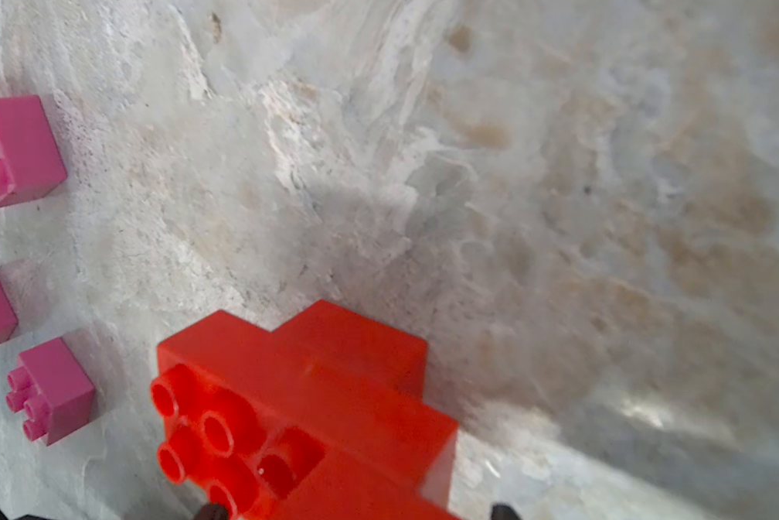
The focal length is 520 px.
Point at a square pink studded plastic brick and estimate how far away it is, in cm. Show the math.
Pixel: (50, 384)
Edge pixels: (25, 351), (71, 432)
Apparent size = √((71 − 25)² + (432 − 351)²) = 93 px
Actual size ≈ 4.0 cm
Distance from the camera = focal length × actual size / apparent size = 520 × 4.0 / 93 = 22.4 cm
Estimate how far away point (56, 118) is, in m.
0.20
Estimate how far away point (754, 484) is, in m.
0.09
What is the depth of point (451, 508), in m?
0.13
